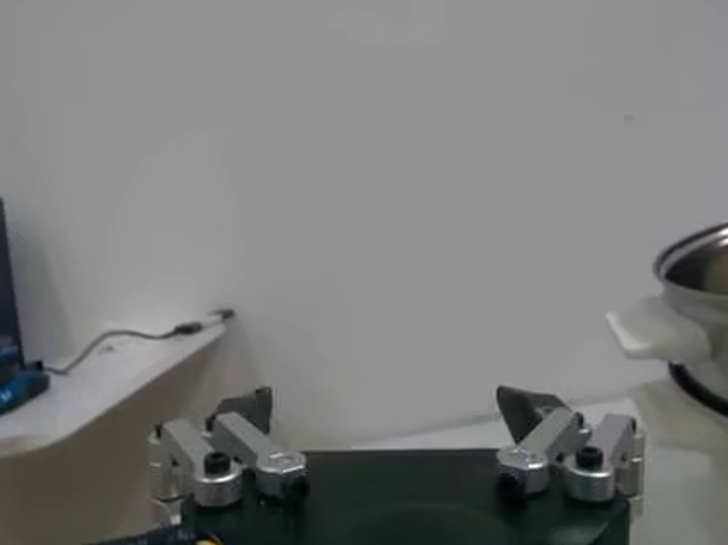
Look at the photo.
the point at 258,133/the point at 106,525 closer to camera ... point at 258,133
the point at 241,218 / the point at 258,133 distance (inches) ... 4.5
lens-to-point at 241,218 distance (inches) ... 29.2
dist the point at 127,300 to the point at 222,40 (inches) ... 15.1
